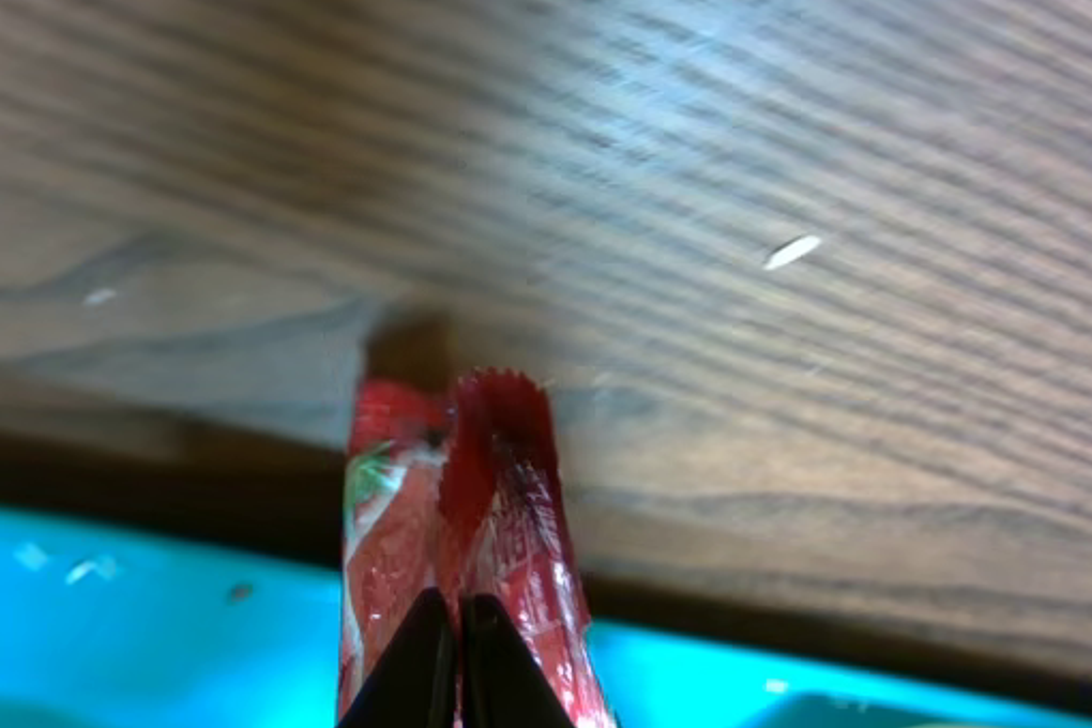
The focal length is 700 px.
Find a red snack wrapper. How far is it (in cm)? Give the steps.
Position in the image: (455, 523)
Edges: (343, 558), (574, 565)
Apparent span = √((574 - 343)² + (565 - 558)²) = 231 px
Actual span ≈ 3.5 cm
Distance from the camera = focal length × actual span / apparent span = 700 × 3.5 / 231 = 10.6 cm
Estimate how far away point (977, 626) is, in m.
0.146
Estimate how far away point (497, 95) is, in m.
0.103
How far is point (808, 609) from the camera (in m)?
0.142
